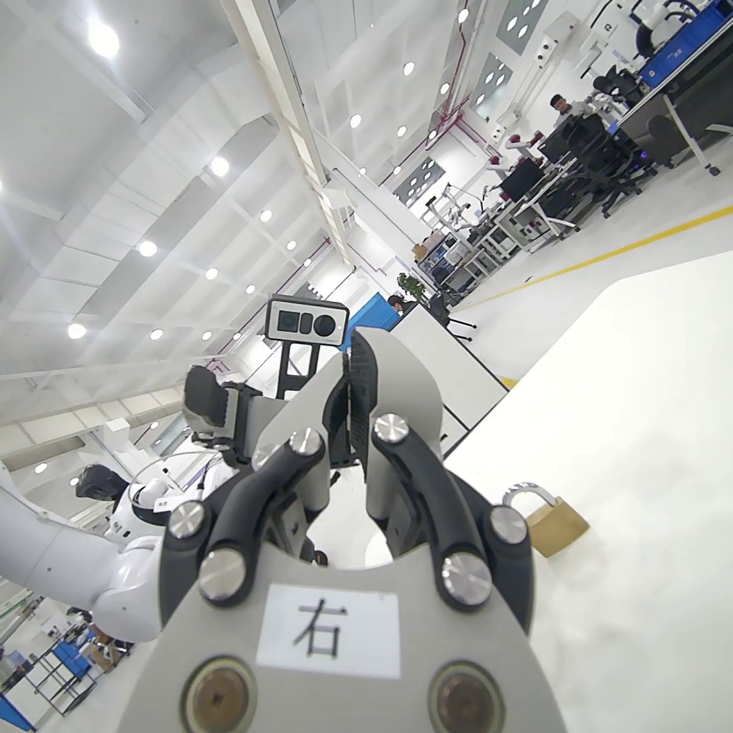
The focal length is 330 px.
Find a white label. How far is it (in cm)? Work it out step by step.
Pixel: (312, 629)
Edge pixels: (262, 625), (399, 637)
Apparent size = √((399 - 262)² + (637 - 625)²) = 138 px
True size ≈ 2.4 cm
Depth = focal length × true size / apparent size = 330 × 2.4 / 138 = 5.7 cm
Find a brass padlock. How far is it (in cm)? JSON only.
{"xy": [556, 525], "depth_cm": 26.7}
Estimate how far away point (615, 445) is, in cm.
30.2
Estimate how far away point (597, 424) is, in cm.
33.9
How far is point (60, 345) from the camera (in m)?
4.55
